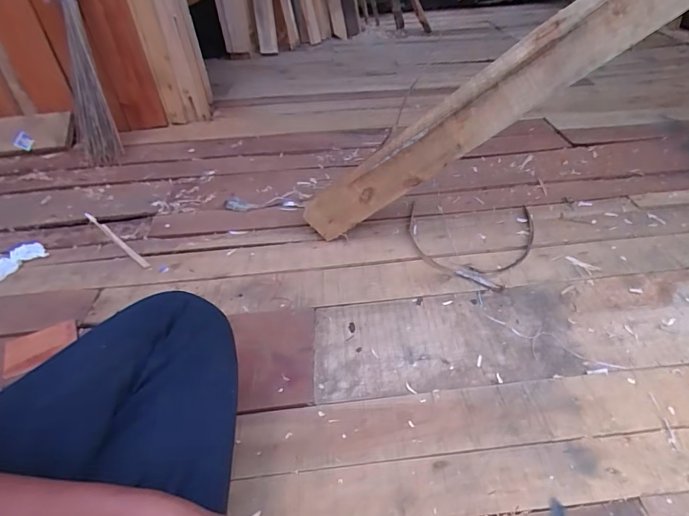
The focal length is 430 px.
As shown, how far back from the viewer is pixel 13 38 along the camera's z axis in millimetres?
1349

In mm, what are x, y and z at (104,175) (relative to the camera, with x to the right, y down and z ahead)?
(-694, -240, 1290)

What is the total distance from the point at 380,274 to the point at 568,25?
1.698ft

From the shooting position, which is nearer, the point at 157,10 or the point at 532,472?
the point at 532,472

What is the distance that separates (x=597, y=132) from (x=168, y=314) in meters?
1.320

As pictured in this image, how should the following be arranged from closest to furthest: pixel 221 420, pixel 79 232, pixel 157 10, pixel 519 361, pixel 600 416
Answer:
pixel 221 420 → pixel 600 416 → pixel 519 361 → pixel 79 232 → pixel 157 10

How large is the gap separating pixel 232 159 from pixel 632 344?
1.104 metres

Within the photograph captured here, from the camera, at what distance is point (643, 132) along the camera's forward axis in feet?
4.018

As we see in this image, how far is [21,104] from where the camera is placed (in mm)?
1445

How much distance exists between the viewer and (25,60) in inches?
53.98

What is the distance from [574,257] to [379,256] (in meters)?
0.384

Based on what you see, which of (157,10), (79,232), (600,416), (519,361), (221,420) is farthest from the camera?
(157,10)

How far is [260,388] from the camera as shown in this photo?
25.30 inches

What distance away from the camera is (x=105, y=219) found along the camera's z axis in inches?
42.75

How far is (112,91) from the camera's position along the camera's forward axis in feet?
4.772

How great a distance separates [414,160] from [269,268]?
35.9cm

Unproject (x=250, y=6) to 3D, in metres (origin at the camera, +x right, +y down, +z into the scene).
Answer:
(-0.481, -1.309, 2.255)

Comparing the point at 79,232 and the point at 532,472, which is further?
the point at 79,232

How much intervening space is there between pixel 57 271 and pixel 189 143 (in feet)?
1.909

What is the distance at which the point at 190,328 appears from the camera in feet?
1.594

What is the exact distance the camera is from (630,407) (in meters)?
0.551

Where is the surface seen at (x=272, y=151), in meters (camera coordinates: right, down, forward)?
(-0.214, -0.323, 1.301)
